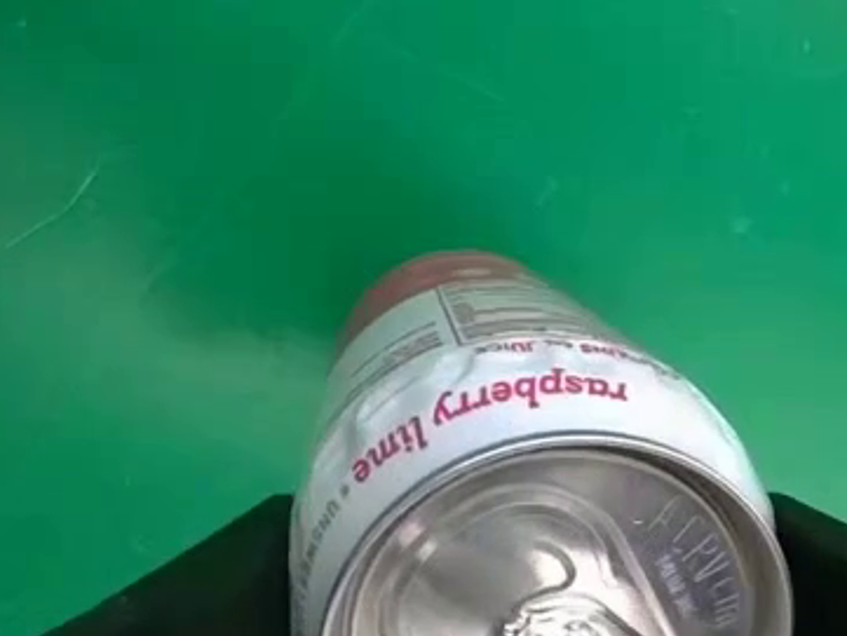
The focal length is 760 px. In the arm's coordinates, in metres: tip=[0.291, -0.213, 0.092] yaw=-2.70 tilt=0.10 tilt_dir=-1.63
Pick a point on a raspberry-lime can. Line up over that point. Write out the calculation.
Raspberry-lime can: pixel (533, 573)
Going straight down, the gripper lands at: (543, 532)
Gap right in the picture: about -0.004 m
Gap up in the picture: about 0.006 m (measured parallel to the ground, though from here the point appears below the landing spot)
Picture right, in the arm's axes = (cos(yaw), sin(yaw)) = (cos(-2.70), sin(-2.70)) = (-0.904, -0.427)
Picture up, in the arm's axes = (-sin(yaw), cos(yaw)) = (0.427, -0.904)
Move = gap right * picture right + gap up * picture up = -0.004 * (-0.904, -0.427) + 0.006 * (0.427, -0.904) = (0.006, -0.004) m
Target = tip + move = (0.291, -0.213) + (0.006, -0.004) = (0.297, -0.217) m
Length of the move = sqrt(0.006^2 + (-0.004)^2) = 0.007 m
Lined up before the move (within 0.02 m)? 0.007 < 0.02, so yes
